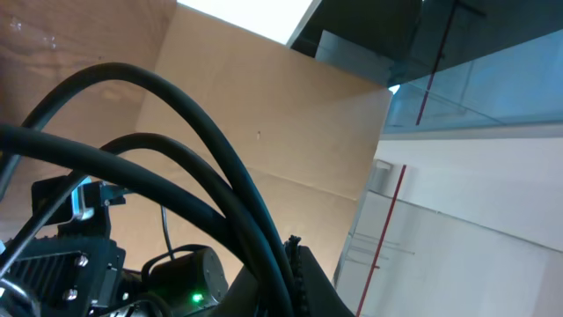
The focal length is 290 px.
The camera is separated from the point at (205, 289) by 26.0 cm.
The range from the camera to the point at (384, 244) is 311.7 cm.
Of the point at (179, 83) and the point at (76, 109), the more distant from the viewpoint is the point at (179, 83).
Of the point at (66, 267) and the point at (376, 184), the lower depth value goes to the point at (66, 267).
The image puts the point at (445, 259) at a depth of 254.1 cm.
The distance from the point at (66, 267) to the point at (205, 289) is 11.2 cm.
Straight-line distance, the point at (179, 83) to the point at (384, 244): 290.3 cm.
